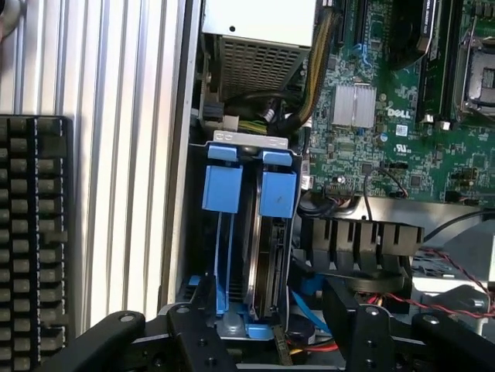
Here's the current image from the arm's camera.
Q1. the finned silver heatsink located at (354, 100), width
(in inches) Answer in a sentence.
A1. It's about 1.7 inches across.

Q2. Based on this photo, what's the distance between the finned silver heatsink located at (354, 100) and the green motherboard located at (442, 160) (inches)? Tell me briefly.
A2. About 4.9 inches, straight-line.

